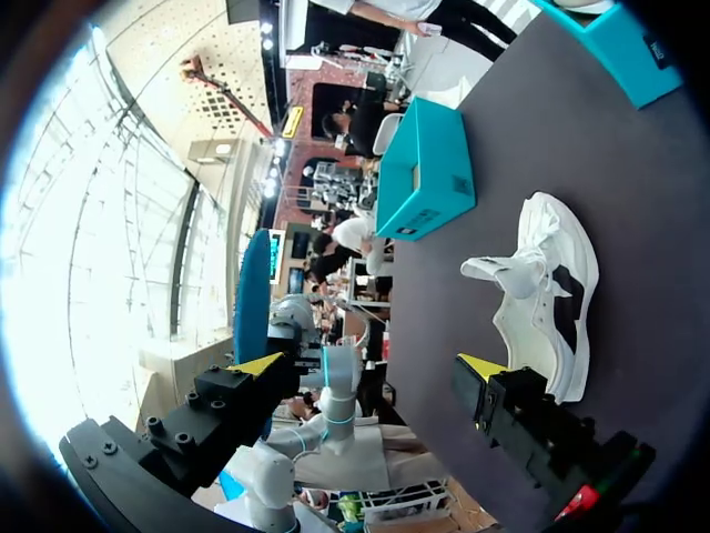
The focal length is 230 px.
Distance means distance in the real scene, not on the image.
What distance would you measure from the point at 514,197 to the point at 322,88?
6212 mm

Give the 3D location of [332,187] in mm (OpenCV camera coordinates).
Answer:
(-859, -1900, 4867)

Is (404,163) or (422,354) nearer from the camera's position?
(422,354)

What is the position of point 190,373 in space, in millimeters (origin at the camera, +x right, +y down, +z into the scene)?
(-4330, 2403, 3951)

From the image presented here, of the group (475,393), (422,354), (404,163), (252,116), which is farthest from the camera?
(252,116)

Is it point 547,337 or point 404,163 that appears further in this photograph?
point 404,163

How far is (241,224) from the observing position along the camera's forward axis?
19.348 feet

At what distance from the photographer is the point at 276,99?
15.799 ft

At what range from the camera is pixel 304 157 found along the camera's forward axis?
6055 mm

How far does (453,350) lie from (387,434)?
60.7 centimetres

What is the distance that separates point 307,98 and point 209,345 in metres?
7.177

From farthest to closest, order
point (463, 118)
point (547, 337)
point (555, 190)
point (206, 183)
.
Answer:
point (206, 183) > point (463, 118) > point (555, 190) > point (547, 337)

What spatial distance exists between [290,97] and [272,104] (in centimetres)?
55.6

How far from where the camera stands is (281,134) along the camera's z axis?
5.442 metres

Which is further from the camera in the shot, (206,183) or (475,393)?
(206,183)

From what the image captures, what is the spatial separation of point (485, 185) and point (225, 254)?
692.9cm

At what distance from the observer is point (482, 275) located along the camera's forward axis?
232mm

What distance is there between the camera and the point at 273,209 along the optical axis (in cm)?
646.1

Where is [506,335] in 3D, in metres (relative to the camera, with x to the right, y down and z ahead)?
(0.160, 0.074, 0.236)

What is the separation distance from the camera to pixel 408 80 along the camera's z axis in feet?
9.875

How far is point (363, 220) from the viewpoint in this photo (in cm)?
245.1

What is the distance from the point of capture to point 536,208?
0.240m

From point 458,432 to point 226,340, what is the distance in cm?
704.1
